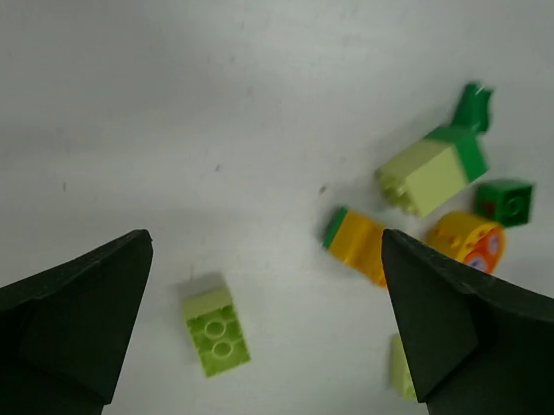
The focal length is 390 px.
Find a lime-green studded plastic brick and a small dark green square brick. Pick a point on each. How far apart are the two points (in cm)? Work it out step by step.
Lime-green studded plastic brick: pixel (210, 317), depth: about 23.8 cm
Small dark green square brick: pixel (504, 200), depth: about 28.1 cm
Offset in the image plane: about 21.8 cm
Depth offset = 28.1 - 23.8 = 4.3 cm
Total distance = sqrt(offset in the image plane^2 + depth offset^2) = sqrt(21.8^2 + 4.3^2) = 22.2 cm
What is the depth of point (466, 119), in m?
0.263
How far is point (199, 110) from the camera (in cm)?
22.3
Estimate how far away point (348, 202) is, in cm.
26.6
